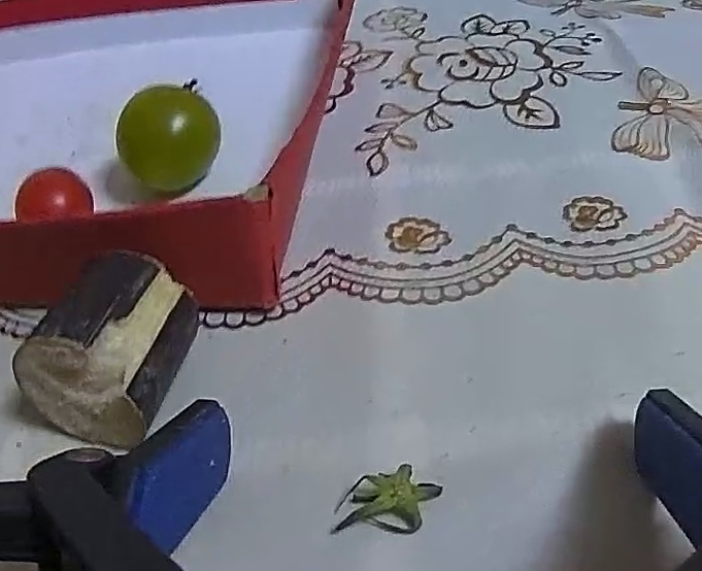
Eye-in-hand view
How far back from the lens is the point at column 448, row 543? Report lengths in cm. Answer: Close to 14.0 cm.
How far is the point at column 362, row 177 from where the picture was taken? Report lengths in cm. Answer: It's roughly 24.2 cm from the lens.
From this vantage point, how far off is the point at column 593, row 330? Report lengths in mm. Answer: That's 180 mm.
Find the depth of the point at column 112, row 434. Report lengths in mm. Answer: Around 164 mm.
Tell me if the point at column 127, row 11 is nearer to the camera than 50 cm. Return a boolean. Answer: True
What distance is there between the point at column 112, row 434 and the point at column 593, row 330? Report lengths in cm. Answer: roughly 11.4 cm
